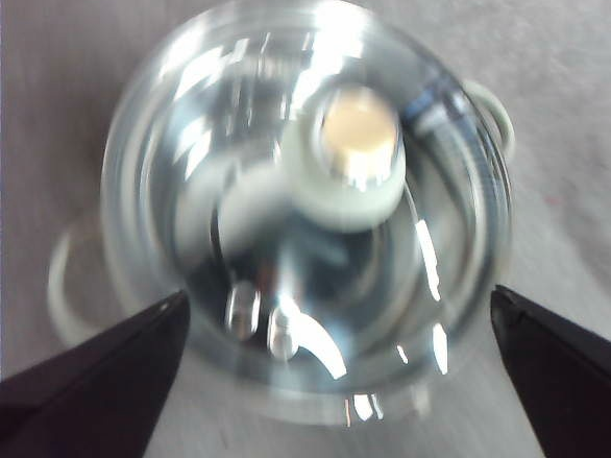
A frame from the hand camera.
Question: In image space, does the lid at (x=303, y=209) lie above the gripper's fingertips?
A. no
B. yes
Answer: B. yes

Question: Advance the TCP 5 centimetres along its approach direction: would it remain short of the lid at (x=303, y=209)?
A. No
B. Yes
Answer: B. Yes

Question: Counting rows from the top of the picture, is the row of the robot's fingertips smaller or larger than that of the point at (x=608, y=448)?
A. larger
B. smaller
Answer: B. smaller

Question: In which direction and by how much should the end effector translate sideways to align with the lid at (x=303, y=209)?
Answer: 20 millimetres to the left.

